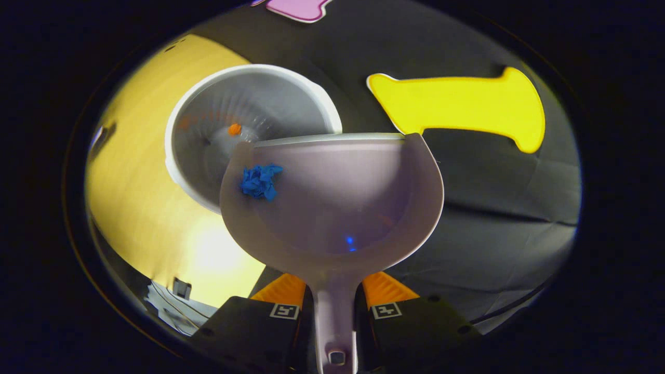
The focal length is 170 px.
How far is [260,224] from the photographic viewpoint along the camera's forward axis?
0.160m

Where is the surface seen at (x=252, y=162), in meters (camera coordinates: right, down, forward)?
(-0.098, -0.039, 0.180)

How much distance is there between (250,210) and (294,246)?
6.4cm

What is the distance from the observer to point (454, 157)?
0.248 meters

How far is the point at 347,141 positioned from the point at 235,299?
18.4 centimetres

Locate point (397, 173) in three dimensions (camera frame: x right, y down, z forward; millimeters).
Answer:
(69, -22, 169)

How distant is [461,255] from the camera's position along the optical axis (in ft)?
1.181

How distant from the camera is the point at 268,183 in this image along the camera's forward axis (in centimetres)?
16.8

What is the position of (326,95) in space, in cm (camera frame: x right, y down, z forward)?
(-1.2, -17.3, 22.5)

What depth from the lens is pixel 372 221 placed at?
164 mm

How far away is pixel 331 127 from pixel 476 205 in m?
0.405

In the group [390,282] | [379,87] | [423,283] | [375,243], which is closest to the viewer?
[390,282]

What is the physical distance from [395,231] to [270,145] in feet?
0.575

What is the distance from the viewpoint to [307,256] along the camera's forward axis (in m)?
0.146

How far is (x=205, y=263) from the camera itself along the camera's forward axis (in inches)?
11.19

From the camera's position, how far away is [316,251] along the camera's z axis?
155mm

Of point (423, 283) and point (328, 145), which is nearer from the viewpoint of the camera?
point (328, 145)

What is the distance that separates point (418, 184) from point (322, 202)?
103mm

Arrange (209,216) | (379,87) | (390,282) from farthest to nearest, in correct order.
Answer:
(209,216)
(379,87)
(390,282)

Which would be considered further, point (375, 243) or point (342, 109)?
point (342, 109)

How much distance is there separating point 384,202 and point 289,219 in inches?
4.02

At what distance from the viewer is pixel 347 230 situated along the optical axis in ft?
0.536

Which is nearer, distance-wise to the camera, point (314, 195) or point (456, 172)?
point (314, 195)
